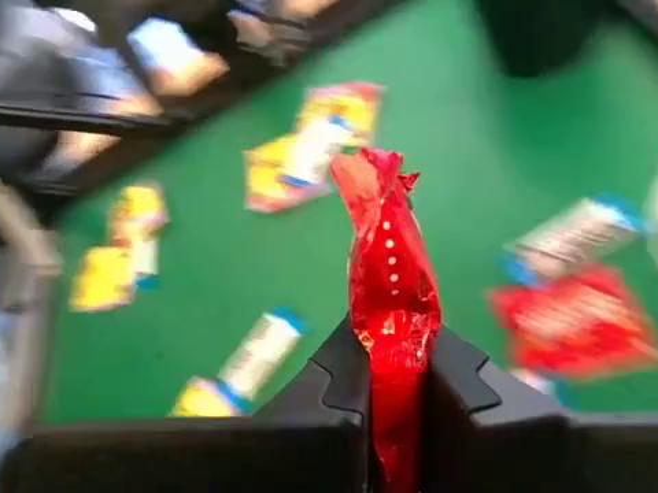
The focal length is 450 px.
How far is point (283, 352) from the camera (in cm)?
39.5
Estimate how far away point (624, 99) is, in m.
0.365
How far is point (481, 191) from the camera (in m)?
0.384
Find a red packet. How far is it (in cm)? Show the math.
Pixel: (392, 285)
Edge pixels: (352, 326), (440, 312)
Size in the image = sqrt((440 - 352)^2 + (326 - 312)^2) = 89 px
Actual size ≈ 1.6 cm
Distance = focal length * actual size / size in the image = 450 * 1.6 / 89 = 8.1 cm
